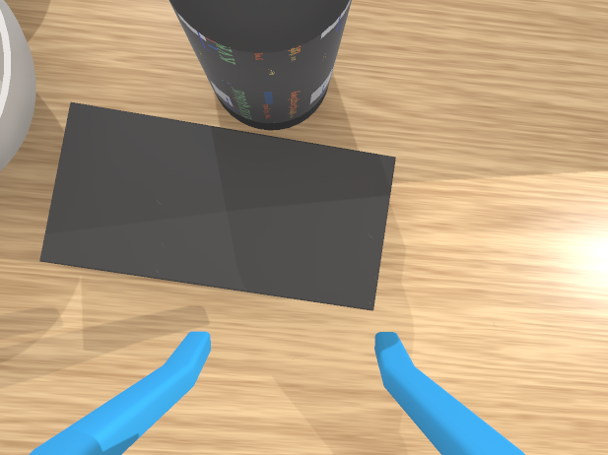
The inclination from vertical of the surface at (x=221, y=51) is 0 degrees.
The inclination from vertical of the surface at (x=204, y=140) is 90 degrees.
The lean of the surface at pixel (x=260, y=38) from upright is 0 degrees.
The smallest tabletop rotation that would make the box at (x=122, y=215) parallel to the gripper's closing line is 9 degrees.
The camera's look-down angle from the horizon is 87 degrees.
